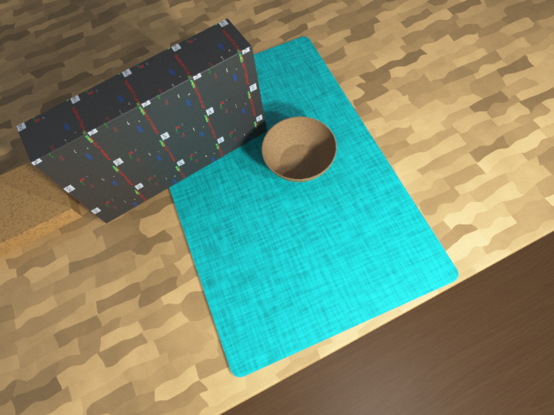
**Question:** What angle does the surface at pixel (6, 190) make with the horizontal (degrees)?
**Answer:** 0

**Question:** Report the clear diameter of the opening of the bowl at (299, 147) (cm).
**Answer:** 9.1

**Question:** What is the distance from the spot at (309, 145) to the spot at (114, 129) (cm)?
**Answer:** 24.6

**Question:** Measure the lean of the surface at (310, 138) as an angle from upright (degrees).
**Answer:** 38

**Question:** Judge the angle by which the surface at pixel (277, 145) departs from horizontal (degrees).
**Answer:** 54

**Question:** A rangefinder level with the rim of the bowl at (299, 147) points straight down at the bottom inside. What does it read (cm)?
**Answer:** 3.4

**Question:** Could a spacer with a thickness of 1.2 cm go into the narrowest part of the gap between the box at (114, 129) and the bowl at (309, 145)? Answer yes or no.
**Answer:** Yes.

